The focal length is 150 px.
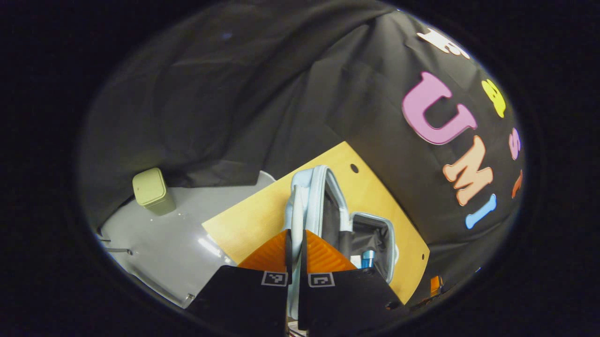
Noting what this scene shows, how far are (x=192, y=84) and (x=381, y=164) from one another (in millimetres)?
832

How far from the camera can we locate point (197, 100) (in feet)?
1.104

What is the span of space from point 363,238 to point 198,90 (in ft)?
2.424

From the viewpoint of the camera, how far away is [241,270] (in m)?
0.065

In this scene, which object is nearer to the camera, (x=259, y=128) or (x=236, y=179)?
(x=259, y=128)

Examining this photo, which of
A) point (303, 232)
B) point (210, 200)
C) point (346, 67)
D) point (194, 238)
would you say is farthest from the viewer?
point (210, 200)

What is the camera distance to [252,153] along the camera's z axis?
2.777ft

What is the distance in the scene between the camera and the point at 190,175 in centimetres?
67.9

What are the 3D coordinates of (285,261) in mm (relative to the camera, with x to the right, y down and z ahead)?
(-10, 71, 86)

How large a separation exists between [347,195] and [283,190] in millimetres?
257

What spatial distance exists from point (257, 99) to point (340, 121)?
411 millimetres

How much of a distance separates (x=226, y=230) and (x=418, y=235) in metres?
0.980

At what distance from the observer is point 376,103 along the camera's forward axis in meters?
0.529

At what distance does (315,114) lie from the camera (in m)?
0.724

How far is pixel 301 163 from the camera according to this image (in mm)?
960

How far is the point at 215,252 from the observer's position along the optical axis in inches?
25.88

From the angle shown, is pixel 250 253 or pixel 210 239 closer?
pixel 250 253

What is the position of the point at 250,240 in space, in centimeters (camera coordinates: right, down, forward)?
(-10.6, 16.5, 27.4)

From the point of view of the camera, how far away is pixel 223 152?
715 mm

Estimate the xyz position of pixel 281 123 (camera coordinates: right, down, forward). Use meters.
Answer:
(-0.102, -0.305, 0.785)

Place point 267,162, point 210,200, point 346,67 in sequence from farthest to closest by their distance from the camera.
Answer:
point 267,162 → point 210,200 → point 346,67

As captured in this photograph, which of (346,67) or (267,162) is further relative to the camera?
(267,162)

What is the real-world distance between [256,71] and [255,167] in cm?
67.1
